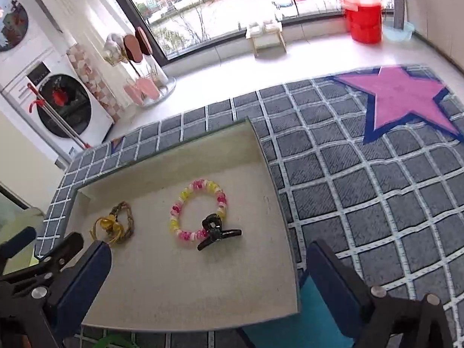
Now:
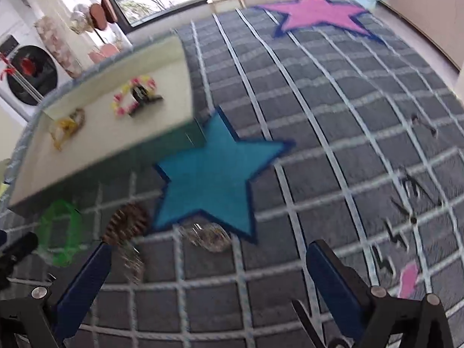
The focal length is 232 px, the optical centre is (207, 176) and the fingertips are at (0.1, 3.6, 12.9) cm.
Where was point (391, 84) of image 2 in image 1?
out of view
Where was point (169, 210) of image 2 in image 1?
out of view
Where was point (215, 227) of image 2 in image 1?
out of view
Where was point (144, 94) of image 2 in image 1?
[217, 228]
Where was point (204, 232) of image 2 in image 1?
out of view
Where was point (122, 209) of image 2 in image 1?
out of view
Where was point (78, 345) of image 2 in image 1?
out of view
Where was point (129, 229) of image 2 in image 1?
out of view
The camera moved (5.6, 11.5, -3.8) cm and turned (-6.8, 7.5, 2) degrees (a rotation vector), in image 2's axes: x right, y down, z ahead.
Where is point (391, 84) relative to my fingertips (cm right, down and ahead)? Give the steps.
In image 1: out of view, so can't triangulate
Depth ≈ 16.9 cm
Right of the camera ≈ 19.0 cm
Down from the camera ≈ -9.6 cm
Offset = (right, down, depth) - fingertips = (19.0, -9.6, 16.9) - (0.1, 3.6, 12.9) = (18.9, -13.2, 4.0) cm
Between the fingers? no
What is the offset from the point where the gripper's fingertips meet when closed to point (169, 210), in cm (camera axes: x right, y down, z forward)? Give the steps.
In image 1: out of view, so can't triangulate
Depth ≈ 18.5 cm
Right of the camera ≈ -3.2 cm
Down from the camera ≈ 2.7 cm
Offset = (right, down, depth) - fingertips = (-3.2, 2.7, 18.5) - (0.1, 3.6, 12.9) = (-3.3, -0.9, 5.6) cm
Between the fingers? no
